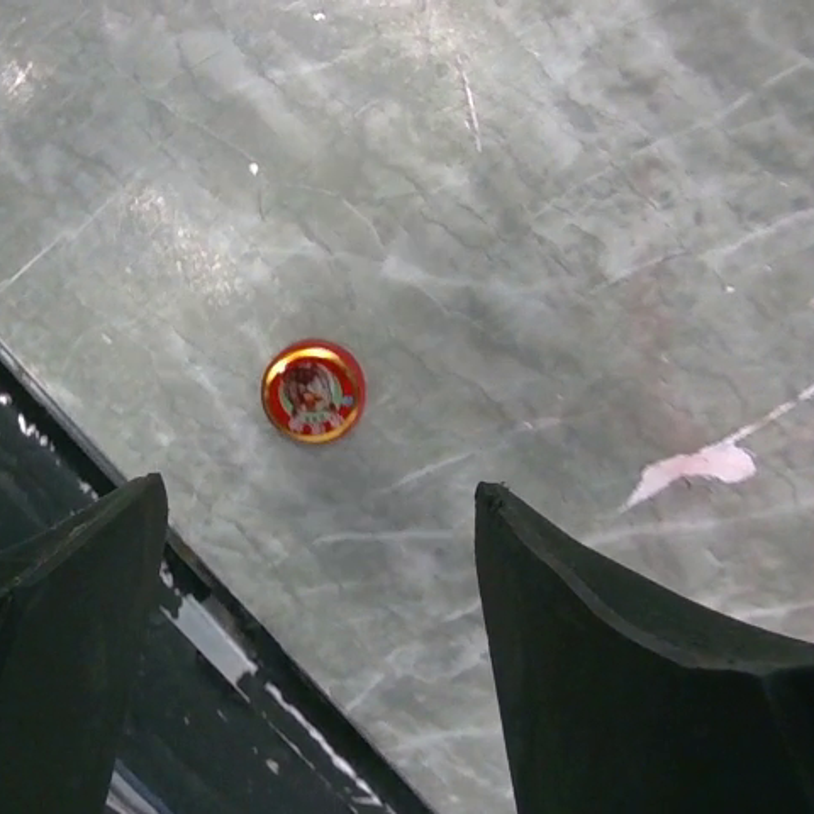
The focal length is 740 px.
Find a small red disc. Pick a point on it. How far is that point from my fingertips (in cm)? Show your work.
Where the fingertips would meet: at (315, 496), depth ≈ 14.9 cm
Small red disc: at (314, 394), depth ≈ 18.5 cm
Forward = object depth - fingertip depth = 18.5 - 14.9 = 3.6 cm
Right of the fingertips ≈ -0.2 cm
Down from the fingertips ≈ -2.1 cm
Total distance = sqrt(forward^2 + right^2 + down^2) = sqrt(3.6^2 + (-0.2)^2 + (-2.1)^2) = 4.2 cm
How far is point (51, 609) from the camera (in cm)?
9.2
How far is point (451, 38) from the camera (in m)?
0.160
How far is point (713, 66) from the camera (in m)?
0.157
